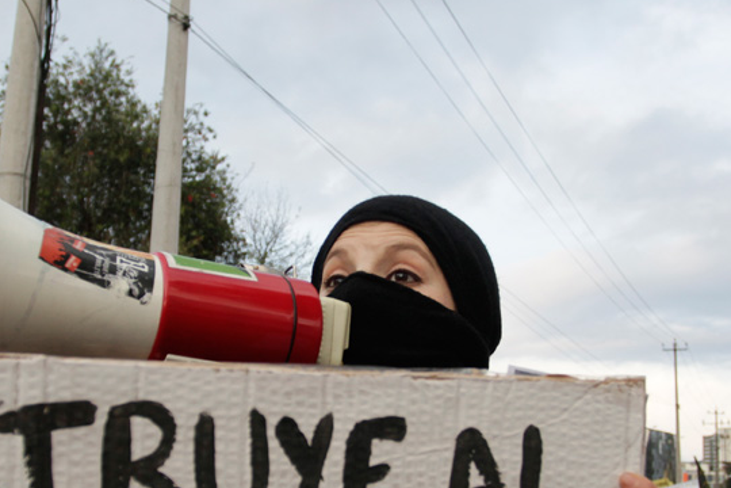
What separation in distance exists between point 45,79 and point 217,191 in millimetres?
8310

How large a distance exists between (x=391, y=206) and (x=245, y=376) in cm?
62

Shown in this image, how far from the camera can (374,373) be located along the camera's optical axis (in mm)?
892

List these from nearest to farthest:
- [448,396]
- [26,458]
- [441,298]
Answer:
[26,458] < [448,396] < [441,298]

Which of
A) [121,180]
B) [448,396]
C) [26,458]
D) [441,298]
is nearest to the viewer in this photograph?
[26,458]

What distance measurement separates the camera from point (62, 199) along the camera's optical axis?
1412 cm

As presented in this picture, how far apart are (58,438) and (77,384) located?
6 centimetres

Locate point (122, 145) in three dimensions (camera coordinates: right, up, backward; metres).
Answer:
(-4.11, 1.58, -14.59)

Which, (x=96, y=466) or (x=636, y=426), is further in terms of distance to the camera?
(x=636, y=426)

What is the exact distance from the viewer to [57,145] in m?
14.4

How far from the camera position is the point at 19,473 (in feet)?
2.54

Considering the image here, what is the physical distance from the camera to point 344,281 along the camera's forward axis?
50.8 inches

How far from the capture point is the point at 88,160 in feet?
46.6

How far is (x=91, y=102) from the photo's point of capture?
48.3 ft

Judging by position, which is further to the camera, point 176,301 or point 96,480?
point 176,301

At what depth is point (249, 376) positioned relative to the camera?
85 cm

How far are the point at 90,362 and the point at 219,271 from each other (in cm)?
26

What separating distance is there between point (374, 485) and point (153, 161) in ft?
48.1

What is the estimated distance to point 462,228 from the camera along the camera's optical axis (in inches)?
56.9

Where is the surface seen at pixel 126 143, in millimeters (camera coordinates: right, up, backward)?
(-4046, 1629, -14613)

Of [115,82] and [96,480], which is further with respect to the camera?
[115,82]

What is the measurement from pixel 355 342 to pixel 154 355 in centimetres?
35

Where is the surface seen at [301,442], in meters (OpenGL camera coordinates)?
(-0.07, -0.21, -0.87)
